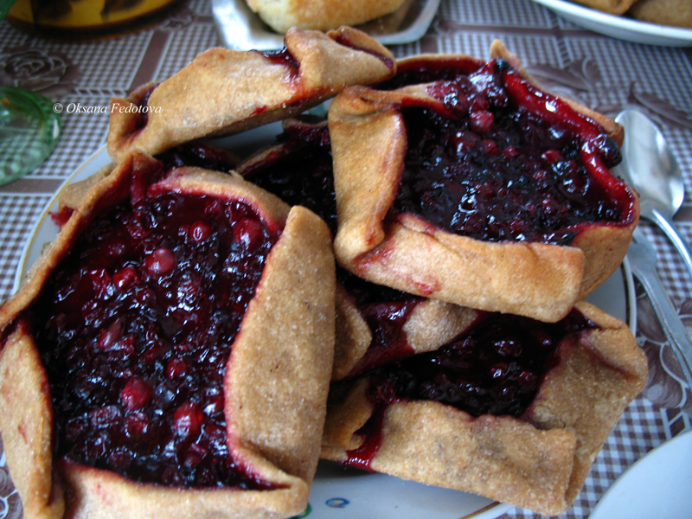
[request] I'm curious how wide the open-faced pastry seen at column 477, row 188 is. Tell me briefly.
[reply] Roughly 11.5 centimetres.
